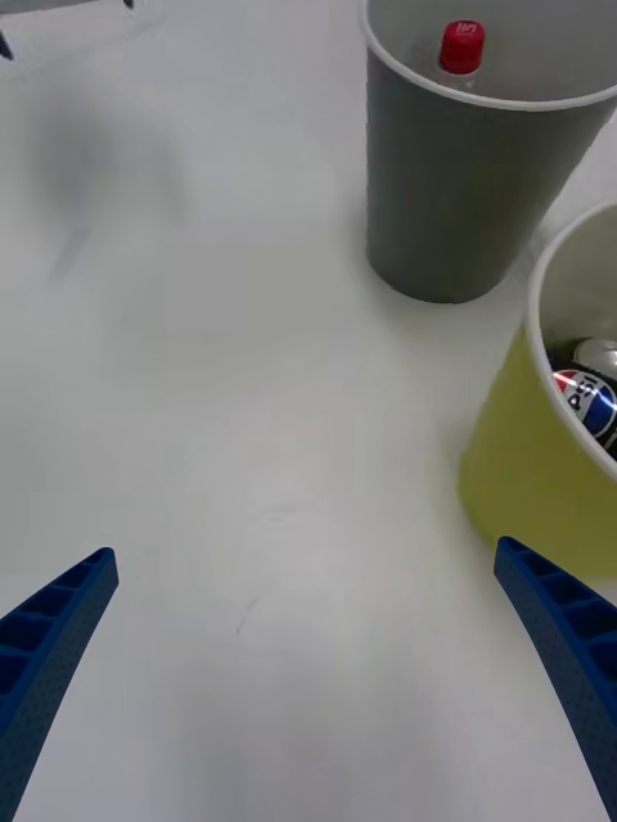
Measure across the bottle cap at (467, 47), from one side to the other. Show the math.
Actual size ≈ 3.2 cm
Edges: (441, 44), (482, 50)
Size in pixels = √((482 − 441)² + (50 − 44)²) = 41 px
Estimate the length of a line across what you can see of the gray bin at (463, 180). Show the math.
Actual size ≈ 16.8 cm
Edges: (366, 152), (585, 152)
Size in pixels = 585 − 366 = 219 px
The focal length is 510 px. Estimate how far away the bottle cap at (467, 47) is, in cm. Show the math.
Depth = focal length × actual size / size in pixels = 510 × 3.2 / 41 = 39.8 cm
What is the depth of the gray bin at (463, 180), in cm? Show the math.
Depth = focal length × actual size / size in pixels = 510 × 16.8 / 219 = 39.1 cm
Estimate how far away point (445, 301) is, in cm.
52.4
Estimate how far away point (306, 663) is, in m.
0.376
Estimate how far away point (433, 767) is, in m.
0.350
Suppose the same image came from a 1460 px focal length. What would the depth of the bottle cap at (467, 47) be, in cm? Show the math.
Depth = focal length × actual size / size in pixels = 1460 × 3.2 / 41 = 114.0 cm
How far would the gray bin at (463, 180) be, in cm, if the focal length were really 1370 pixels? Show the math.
Depth = focal length × actual size / size in pixels = 1370 × 16.8 / 219 = 105.1 cm
